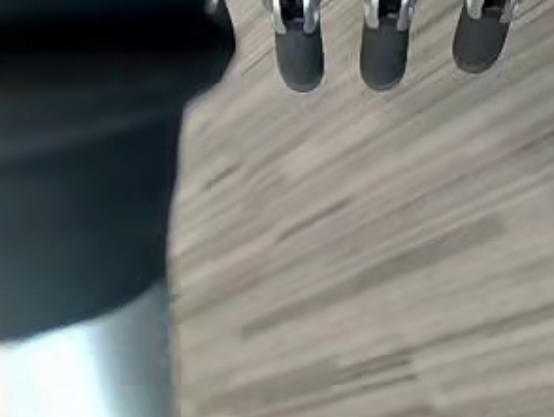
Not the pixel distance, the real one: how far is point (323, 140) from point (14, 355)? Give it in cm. 74.3cm
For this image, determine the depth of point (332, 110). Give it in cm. 79.4cm
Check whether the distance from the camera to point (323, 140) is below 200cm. yes
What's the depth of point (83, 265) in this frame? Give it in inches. 3.0in
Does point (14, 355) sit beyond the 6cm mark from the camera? yes
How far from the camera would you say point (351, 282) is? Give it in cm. 81.9cm
